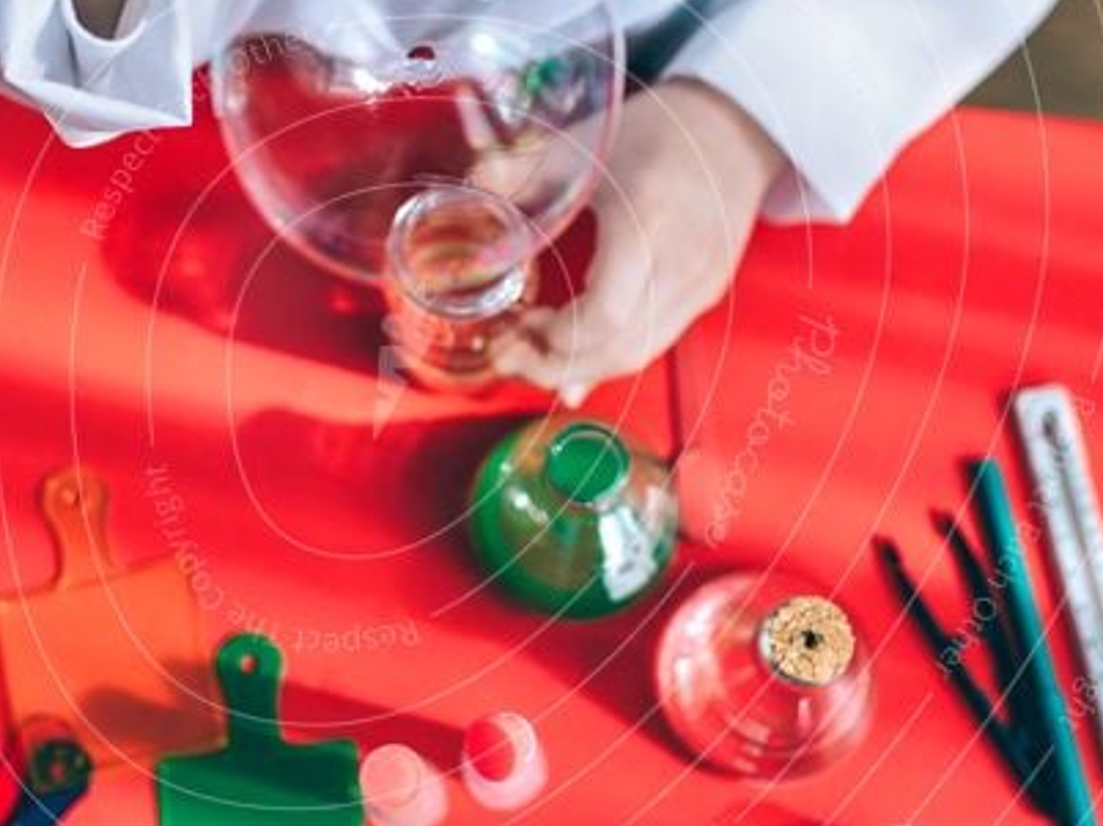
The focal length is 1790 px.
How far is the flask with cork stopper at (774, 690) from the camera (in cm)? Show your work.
Opposite edges: (651, 676), (870, 676)
Physical size across the view: about 7.5 cm
Size in the image = 870 - 651 = 219 px
Distance from the camera = focal length * physical size / size in the image = 1790 * 7.5 / 219 = 61.3 cm
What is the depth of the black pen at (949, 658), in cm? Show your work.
Opposite edges: (875, 542), (1045, 797)
Physical size across the view: about 10.6 cm
Size in the image = sqrt((1045 - 875)^2 + (797 - 542)^2) = 306 px
Distance from the camera = focal length * physical size / size in the image = 1790 * 10.6 / 306 = 62.0 cm
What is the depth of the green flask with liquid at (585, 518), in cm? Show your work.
Opposite edges: (466, 518), (678, 518)
Physical size across the view: about 7.4 cm
Size in the image = 678 - 466 = 212 px
Distance from the camera = focal length * physical size / size in the image = 1790 * 7.4 / 212 = 62.5 cm
